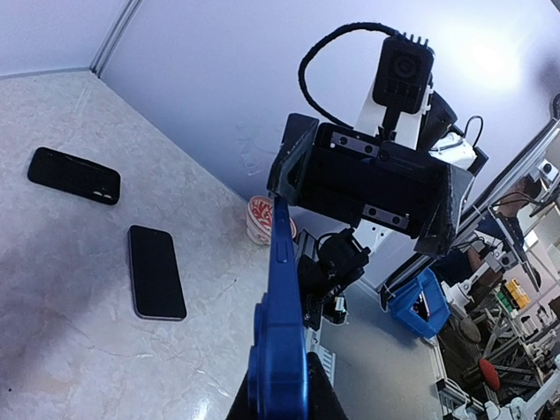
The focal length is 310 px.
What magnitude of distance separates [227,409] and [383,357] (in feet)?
1.38

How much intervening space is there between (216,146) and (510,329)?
381.0cm

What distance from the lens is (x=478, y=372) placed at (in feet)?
7.45

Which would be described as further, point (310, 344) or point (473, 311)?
point (473, 311)

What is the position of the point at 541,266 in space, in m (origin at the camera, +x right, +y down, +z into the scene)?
(3.381, 0.734, 2.988)

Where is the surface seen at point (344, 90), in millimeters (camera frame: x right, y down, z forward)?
(143, -267, 653)

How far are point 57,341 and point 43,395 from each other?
0.202 feet

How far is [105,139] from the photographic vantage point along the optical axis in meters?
0.52

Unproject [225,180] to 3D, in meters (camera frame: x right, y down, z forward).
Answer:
(-0.139, -0.076, 0.793)

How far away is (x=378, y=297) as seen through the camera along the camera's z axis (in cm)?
80.7

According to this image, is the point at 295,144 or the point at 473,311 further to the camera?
the point at 473,311

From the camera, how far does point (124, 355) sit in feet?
0.94

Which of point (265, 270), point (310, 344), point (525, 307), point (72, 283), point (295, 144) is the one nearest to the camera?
point (295, 144)

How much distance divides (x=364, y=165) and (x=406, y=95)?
60 mm

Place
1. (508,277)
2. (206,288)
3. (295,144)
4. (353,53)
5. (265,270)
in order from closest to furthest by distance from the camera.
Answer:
(295,144) < (206,288) < (265,270) < (353,53) < (508,277)

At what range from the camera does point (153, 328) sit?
1.102 ft

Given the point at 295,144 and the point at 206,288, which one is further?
the point at 206,288

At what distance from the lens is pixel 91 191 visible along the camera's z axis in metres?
0.41

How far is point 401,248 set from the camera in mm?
777

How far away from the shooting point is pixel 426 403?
1.867 feet

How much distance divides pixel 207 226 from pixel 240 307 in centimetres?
16.7

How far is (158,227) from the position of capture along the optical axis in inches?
18.40

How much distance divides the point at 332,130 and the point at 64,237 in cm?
34.3
